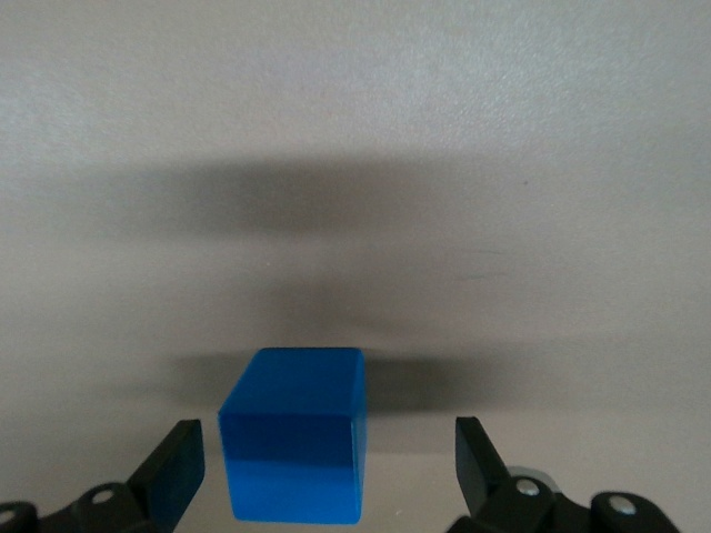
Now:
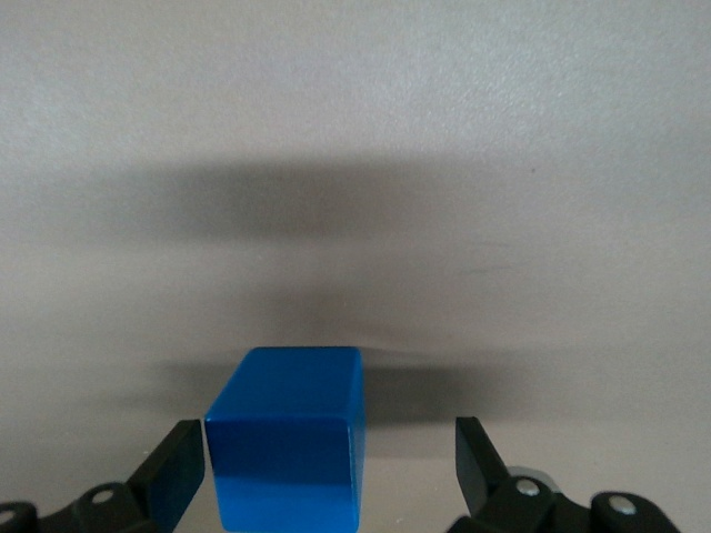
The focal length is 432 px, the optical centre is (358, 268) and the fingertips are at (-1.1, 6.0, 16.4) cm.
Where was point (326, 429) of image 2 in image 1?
[330, 426]
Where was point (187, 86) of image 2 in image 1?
[190, 87]
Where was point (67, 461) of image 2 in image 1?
[75, 452]
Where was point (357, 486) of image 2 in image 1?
[359, 480]
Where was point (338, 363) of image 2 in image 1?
[341, 363]
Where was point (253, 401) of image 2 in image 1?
[262, 395]
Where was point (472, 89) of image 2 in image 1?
[468, 107]
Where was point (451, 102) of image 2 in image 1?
[448, 120]
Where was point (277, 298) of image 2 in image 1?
[283, 296]
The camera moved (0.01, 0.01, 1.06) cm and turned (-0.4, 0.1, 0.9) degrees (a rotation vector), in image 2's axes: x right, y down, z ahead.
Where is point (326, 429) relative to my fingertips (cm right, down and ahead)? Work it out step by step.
Same point in image 1: (330, 426)
Lens distortion: small
Without the rotation = (330, 426) rotated by (0.4, -0.1, -0.9) degrees = (332, 423)
Parallax in x = 332 - 326 = 6 px, too small to triangulate
Estimated depth ≈ 13.4 cm
Right of the camera = (x - centre x) * depth / focal length = (326 - 358) * 13.4 / 432 = -1.0 cm
Down from the camera = (y - centre y) * depth / focal length = (429 - 268) * 13.4 / 432 = 5.0 cm
Offset = (right, down, depth) - fingertips = (-1.0, 5.0, 13.4) - (-1.1, 6.0, 16.4) = (0.1, -1.0, -3.0) cm
Would closing now pinch that exact spot? maybe
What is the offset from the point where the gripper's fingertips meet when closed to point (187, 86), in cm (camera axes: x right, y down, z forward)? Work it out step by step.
Same point in image 1: (190, 87)
Lens distortion: small
Without the rotation = (190, 87) rotated by (0.4, -0.1, -0.9) degrees = (186, 86)
Parallax in x = 186 - 187 = -1 px, too small to triangulate
Estimated depth ≈ 15.6 cm
Right of the camera ≈ -6.3 cm
Down from the camera ≈ -6.7 cm
Offset = (right, down, depth) - fingertips = (-6.3, -6.7, 15.6) - (-1.1, 6.0, 16.4) = (-5.2, -12.7, -0.8) cm
Would closing now pinch that exact spot? no
